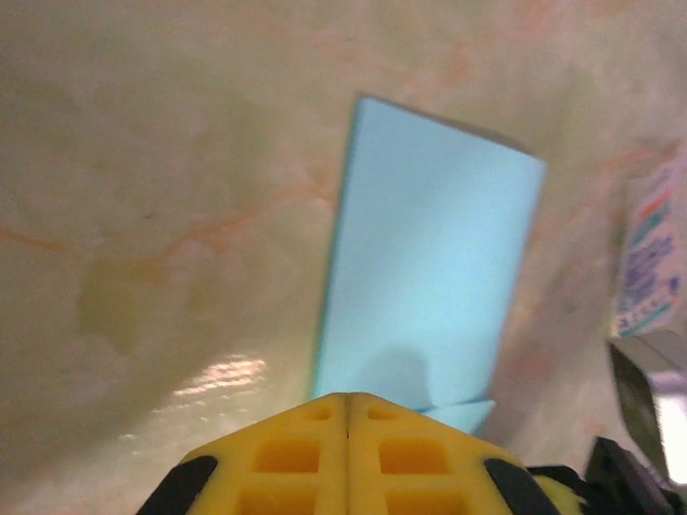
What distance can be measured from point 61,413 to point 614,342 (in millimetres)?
184

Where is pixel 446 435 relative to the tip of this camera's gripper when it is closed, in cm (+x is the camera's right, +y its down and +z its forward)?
(1.6, 0.0, -2.4)

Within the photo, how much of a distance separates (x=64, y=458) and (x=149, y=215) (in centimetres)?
5.2

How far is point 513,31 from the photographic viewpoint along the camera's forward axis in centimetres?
14.9

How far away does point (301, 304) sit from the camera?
114mm

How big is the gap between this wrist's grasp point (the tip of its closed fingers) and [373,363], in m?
0.044

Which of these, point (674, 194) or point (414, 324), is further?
point (674, 194)

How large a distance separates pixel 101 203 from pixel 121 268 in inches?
0.53

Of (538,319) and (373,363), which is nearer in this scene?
(373,363)

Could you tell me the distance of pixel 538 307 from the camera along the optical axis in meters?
0.209

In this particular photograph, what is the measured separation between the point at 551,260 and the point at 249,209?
0.541ft

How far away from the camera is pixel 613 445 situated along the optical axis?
19.1 centimetres

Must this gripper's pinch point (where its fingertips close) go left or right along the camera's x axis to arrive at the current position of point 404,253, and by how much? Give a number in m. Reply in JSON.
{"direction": "right", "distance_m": 0.018}

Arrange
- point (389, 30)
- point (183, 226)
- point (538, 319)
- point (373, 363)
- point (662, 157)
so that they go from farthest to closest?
1. point (662, 157)
2. point (538, 319)
3. point (373, 363)
4. point (389, 30)
5. point (183, 226)

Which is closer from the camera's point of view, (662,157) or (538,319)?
(538,319)

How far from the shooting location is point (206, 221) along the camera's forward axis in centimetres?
9.3

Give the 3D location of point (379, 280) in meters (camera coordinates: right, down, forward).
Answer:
(0.011, 0.007, 0.132)

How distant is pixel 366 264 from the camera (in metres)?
0.127

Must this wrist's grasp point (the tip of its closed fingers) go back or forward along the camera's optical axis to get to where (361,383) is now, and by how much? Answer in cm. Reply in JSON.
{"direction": "forward", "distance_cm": 4.1}

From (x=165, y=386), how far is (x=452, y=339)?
10.9 cm

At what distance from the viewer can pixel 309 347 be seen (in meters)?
0.119

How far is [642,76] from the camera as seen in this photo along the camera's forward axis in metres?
0.232

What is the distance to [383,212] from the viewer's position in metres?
0.127

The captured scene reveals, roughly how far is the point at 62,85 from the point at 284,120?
45mm

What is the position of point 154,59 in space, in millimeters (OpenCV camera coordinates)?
(-36, -38, 80)

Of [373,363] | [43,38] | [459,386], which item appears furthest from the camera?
[459,386]

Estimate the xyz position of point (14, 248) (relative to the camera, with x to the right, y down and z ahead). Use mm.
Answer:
(-57, -2, 72)
